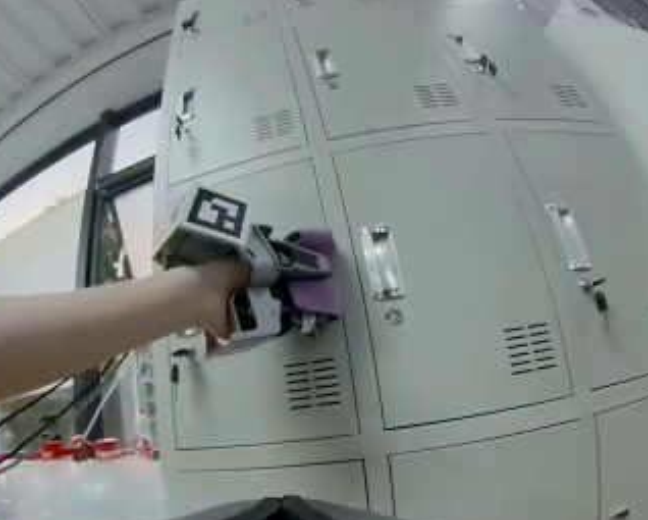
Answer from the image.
1. distance from camera to pixel (343,417) (mm)? Answer in a sentence.
Pixel (343,417) lies at roughly 345 mm from the camera.
2. Tell me how far into the scene the lockers at (433,300) sits, measured from the camera. Answer in mm. Answer in a sentence. If it isn't there, say "n/a".
The lockers at (433,300) is at a depth of 398 mm.
